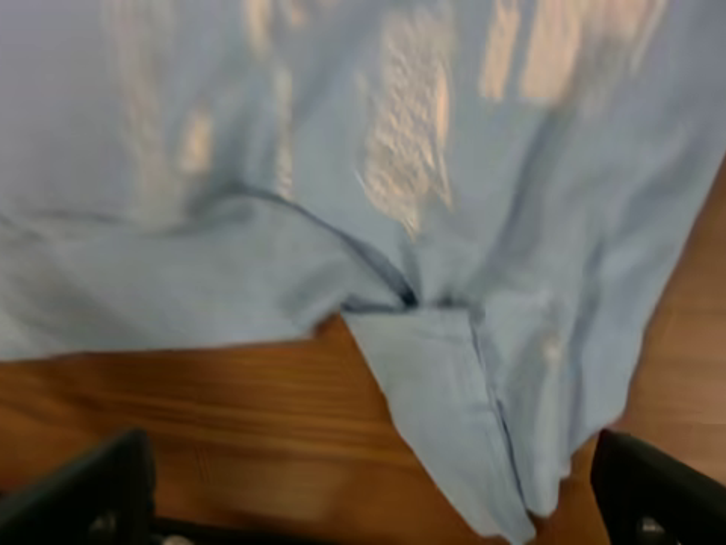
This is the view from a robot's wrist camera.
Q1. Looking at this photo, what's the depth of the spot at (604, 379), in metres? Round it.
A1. roughly 0.29m

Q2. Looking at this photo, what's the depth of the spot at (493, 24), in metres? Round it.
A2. roughly 0.24m

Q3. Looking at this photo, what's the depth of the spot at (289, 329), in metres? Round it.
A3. roughly 0.34m

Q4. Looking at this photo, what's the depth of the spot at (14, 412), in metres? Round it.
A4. roughly 0.46m

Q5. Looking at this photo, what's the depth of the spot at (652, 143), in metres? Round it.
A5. roughly 0.24m

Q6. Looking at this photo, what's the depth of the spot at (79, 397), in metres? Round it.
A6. roughly 0.43m

